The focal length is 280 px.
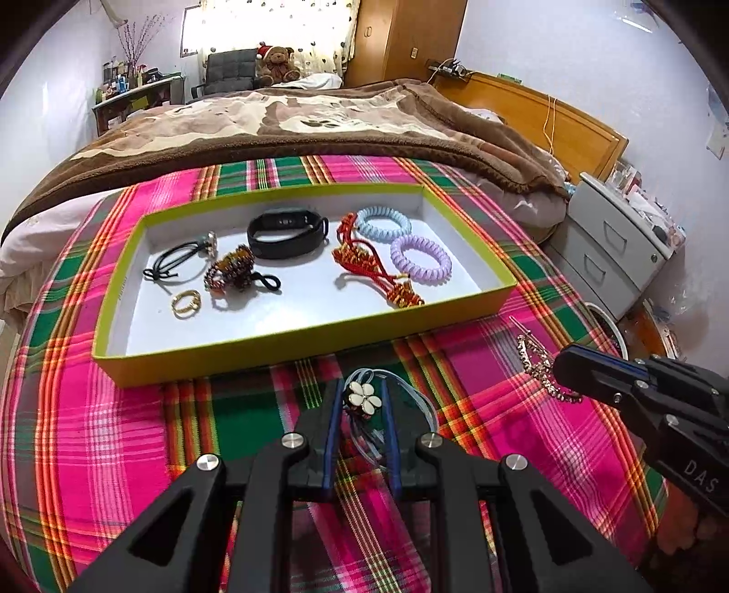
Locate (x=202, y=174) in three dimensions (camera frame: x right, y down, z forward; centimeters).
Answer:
(-20.8, -18.5, 29.6)

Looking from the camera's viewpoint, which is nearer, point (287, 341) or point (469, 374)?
point (287, 341)

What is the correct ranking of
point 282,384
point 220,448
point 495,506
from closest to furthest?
point 495,506 < point 220,448 < point 282,384

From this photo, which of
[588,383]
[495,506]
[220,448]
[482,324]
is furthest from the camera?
[482,324]

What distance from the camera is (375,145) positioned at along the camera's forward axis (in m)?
0.49

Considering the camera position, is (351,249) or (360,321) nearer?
(360,321)

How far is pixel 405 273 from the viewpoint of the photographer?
0.19 m

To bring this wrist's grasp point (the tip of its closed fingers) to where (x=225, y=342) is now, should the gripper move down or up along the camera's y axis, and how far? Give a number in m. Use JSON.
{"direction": "up", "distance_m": 0.022}

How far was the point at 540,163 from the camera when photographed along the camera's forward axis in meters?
0.70

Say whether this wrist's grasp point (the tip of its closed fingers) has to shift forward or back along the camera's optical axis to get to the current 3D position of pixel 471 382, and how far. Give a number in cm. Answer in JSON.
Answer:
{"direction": "forward", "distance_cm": 3.3}

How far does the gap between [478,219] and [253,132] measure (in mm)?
639

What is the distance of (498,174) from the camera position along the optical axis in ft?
1.93

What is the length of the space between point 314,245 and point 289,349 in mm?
99

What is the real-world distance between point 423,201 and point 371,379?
0.696 ft

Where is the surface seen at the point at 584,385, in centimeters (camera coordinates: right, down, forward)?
(10.6, 3.3, 9.8)

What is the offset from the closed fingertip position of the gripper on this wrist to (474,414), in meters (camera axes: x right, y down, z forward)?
(0.068, 0.025, 0.020)

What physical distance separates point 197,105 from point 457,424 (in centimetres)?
168.7

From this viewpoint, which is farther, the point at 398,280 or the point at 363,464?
the point at 398,280

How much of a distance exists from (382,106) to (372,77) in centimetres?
75.9

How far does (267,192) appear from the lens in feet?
0.72

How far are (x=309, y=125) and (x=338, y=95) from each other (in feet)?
3.05

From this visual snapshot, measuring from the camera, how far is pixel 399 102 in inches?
48.24

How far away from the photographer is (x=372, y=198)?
0.845 ft

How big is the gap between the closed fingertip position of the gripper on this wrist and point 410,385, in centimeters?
4.1

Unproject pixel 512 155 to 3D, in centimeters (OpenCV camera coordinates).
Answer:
(47.1, -48.8, 67.0)

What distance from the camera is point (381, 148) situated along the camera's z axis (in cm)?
49.0

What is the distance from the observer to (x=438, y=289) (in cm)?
21.1
